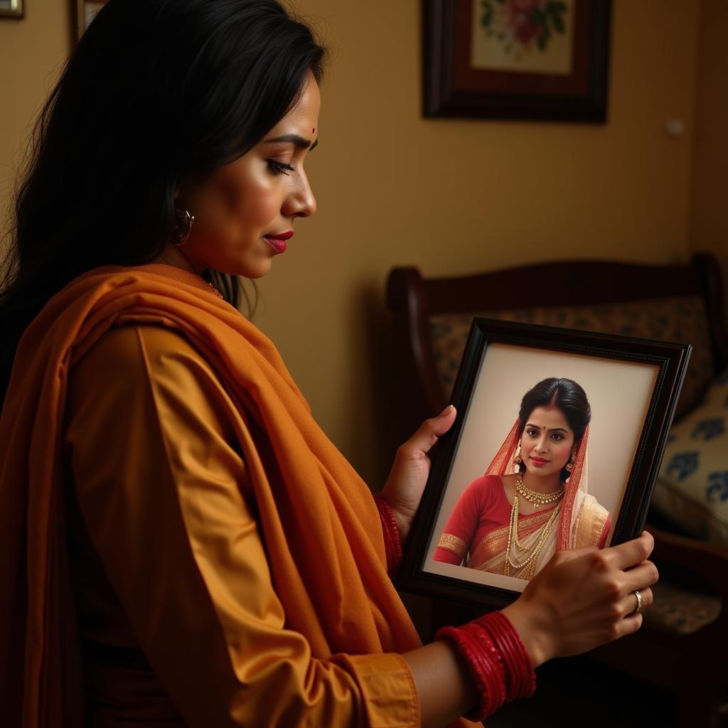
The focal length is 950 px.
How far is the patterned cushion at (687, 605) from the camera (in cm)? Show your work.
Opposite edges: (654, 592), (719, 613)
Actual size: about 16.0 cm
Apparent size = sqrt((719 - 654)^2 + (613 - 592)^2) = 68 px
Depth = focal length * actual size / apparent size = 950 * 16.0 / 68 = 223.5 cm
